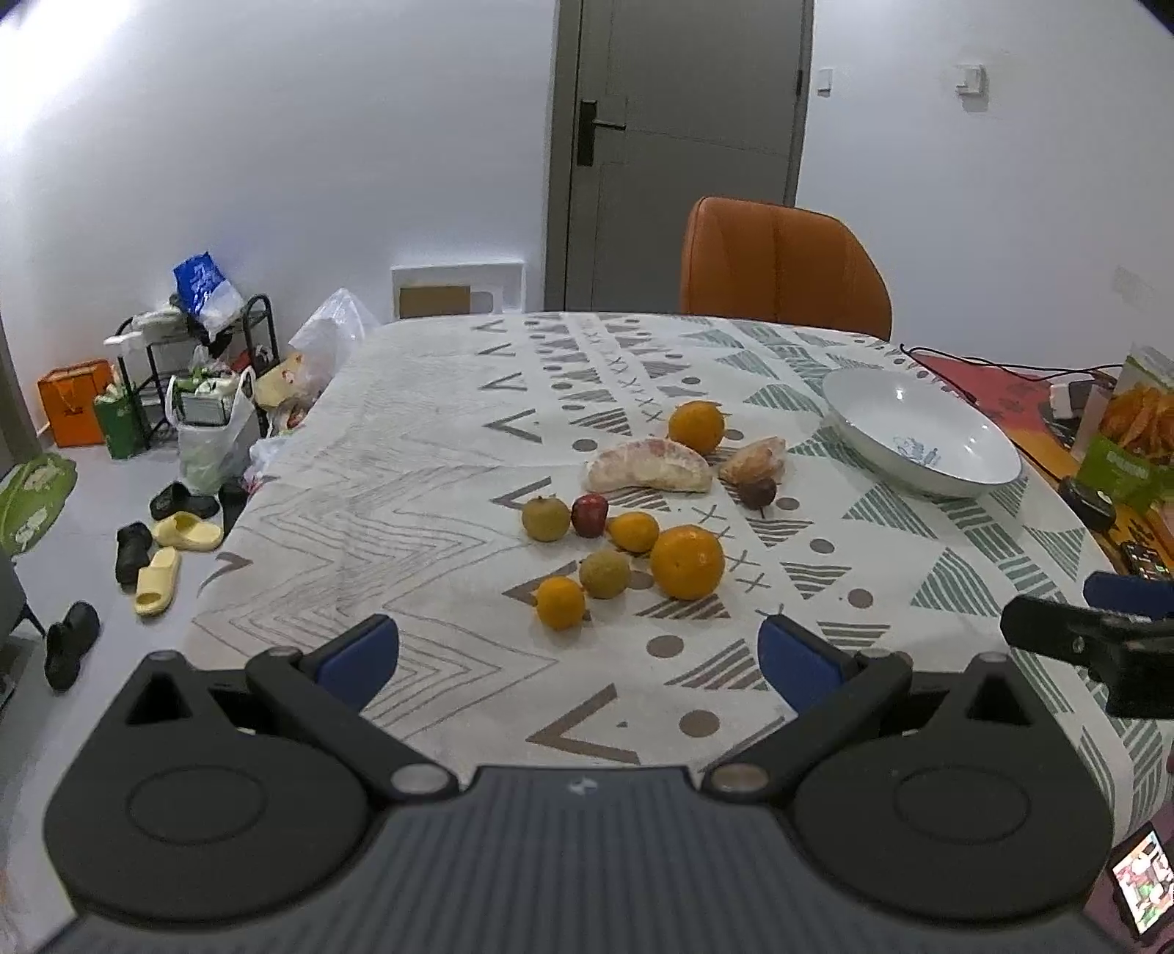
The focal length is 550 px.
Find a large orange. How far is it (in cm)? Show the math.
Position in the image: (687, 561)
Endpoints: (650, 562), (724, 562)
Size in pixels = 724 − 650 = 74 px
Physical size ≈ 4.0 cm
Depth = focal length × physical size / size in pixels = 550 × 4.0 / 74 = 29.7 cm
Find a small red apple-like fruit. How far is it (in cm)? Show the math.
Position in the image: (588, 511)
Endpoints: (584, 537), (592, 493)
Size in pixels = √((592 − 584)² + (537 − 493)²) = 45 px
Physical size ≈ 2.7 cm
Depth = focal length × physical size / size in pixels = 550 × 2.7 / 45 = 33.0 cm
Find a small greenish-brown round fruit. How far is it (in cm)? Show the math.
Position in the image: (544, 514)
Endpoints: (522, 519), (570, 519)
Size in pixels = 570 − 522 = 48 px
Physical size ≈ 2.8 cm
Depth = focal length × physical size / size in pixels = 550 × 2.8 / 48 = 32.1 cm
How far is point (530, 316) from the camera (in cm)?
66.9
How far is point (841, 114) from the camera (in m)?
1.33
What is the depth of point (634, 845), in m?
0.05
